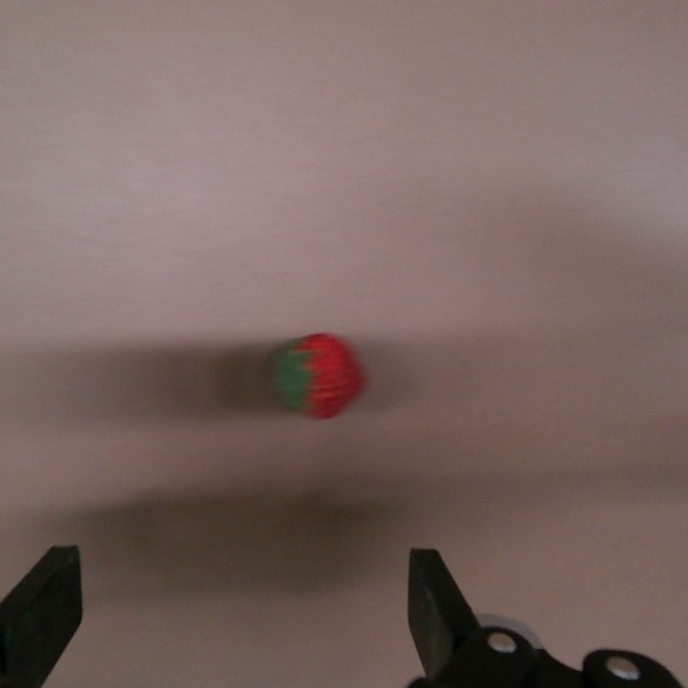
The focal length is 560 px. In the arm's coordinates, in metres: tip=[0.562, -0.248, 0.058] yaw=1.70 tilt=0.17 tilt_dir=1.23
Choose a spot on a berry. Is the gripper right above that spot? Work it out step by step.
Berry: at (318, 376)
Where the gripper would land: (232, 480)
Gap right in the image ≈ 0.030 m
Gap up in the image ≈ 0.047 m
Image right, in the arm's axes = (cos(yaw), sin(yaw)) = (cos(1.70), sin(1.70)) = (-0.129, 0.992)
Image up, in the arm's axes = (-sin(yaw), cos(yaw)) = (-0.992, -0.129)
Move = gap right · image right + gap up · image up = 0.030 · (-0.129, 0.992) + 0.047 · (-0.992, -0.129) = (-0.050, 0.024) m
New position = tip + move = (0.562, -0.248) + (-0.050, 0.024) = (0.512, -0.224) m
Distance to move = √((-0.050)² + 0.024²) = 0.055 m
Lined up (within 0.02 m)? 0.055 ≥ 0.02, so no
